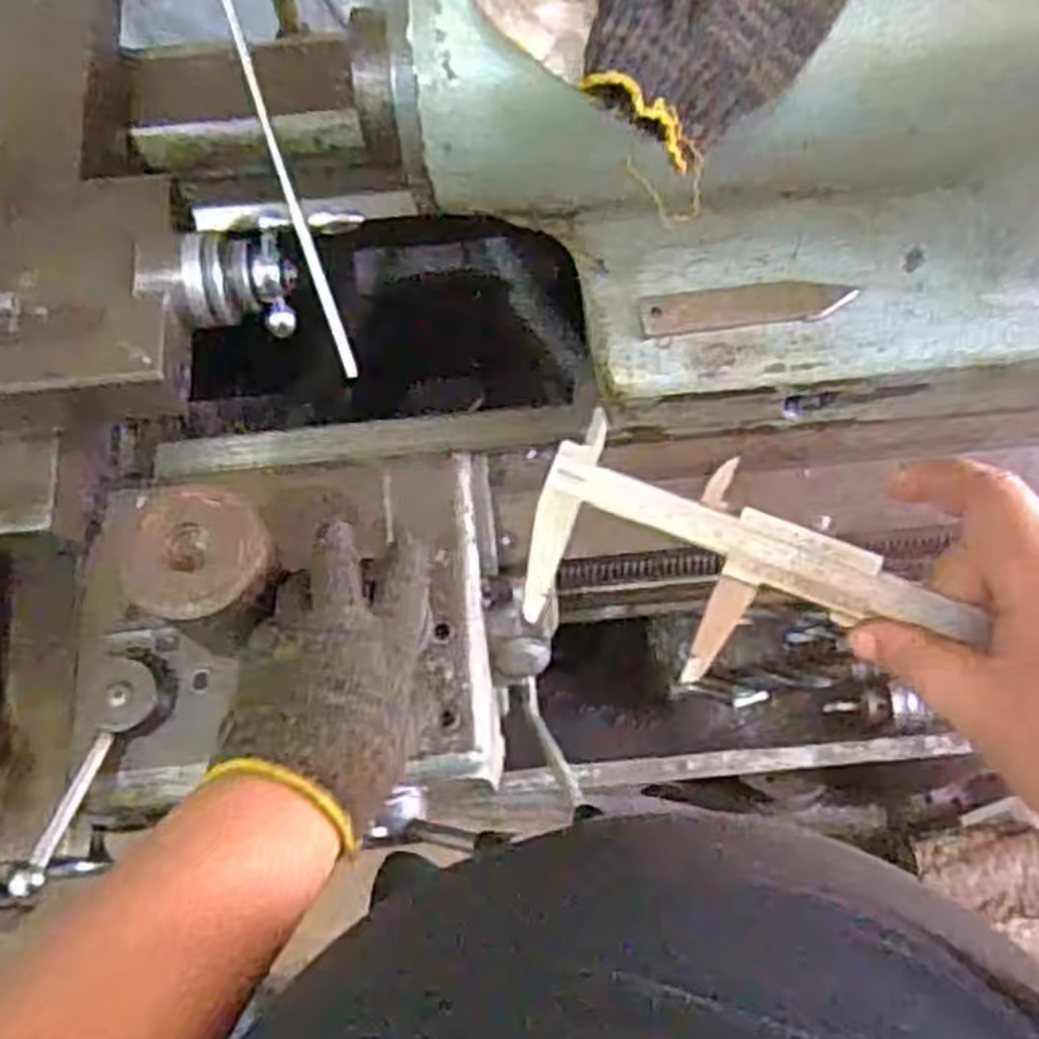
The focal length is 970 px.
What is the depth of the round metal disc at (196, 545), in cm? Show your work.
Edge pixels: (120, 554), (272, 554)
Real size ≈ 8.1 cm
Size in pixels = 272 − 120 = 152 px
Depth = focal length × real size / size in pixels = 970 × 8.1 / 152 = 51.7 cm
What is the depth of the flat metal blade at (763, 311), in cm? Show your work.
Edge pixels: (638, 318), (860, 292)
Real size ≈ 14.4 cm
Size in pixels = √((860 − 638)² + (318 − 292)²) = 224 px
Depth = focal length × real size / size in pixels = 970 × 14.4 / 224 = 62.4 cm
